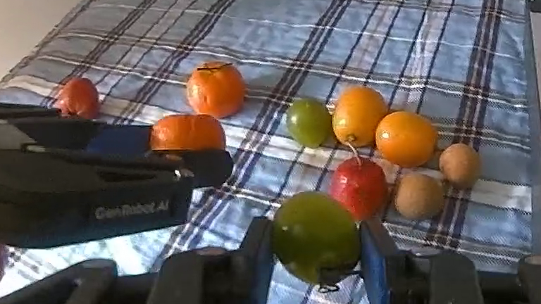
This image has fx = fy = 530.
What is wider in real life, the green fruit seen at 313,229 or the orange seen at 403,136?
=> the orange
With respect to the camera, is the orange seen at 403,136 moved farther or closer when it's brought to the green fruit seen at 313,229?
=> closer
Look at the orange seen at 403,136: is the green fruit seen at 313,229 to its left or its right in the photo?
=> left
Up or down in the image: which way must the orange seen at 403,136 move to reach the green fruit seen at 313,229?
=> down
